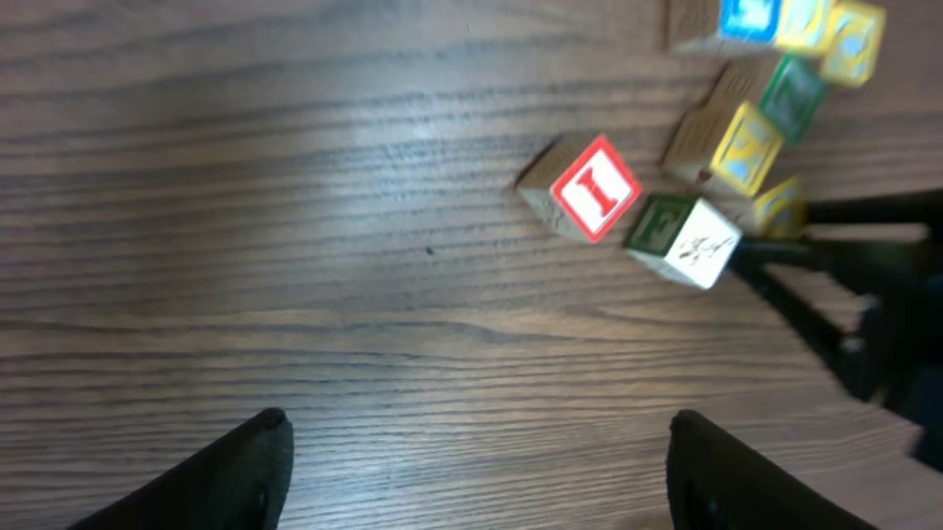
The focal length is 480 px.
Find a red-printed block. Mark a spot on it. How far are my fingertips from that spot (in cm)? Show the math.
Where the fingertips would meet: pixel (467, 436), depth ≈ 9.5 cm
Red-printed block: pixel (581, 189), depth ≈ 17.9 cm
Forward = object depth − fingertip depth = 17.9 − 9.5 = 8.4 cm
Right of the fingertips ≈ 4.1 cm
Down from the fingertips ≈ -6.3 cm
Total distance = √(forward² + right² + down²) = √(8.4² + 4.1² + (-6.3)²) = 11.3 cm
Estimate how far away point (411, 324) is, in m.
0.200
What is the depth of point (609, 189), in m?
0.183
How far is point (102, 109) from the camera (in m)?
0.152
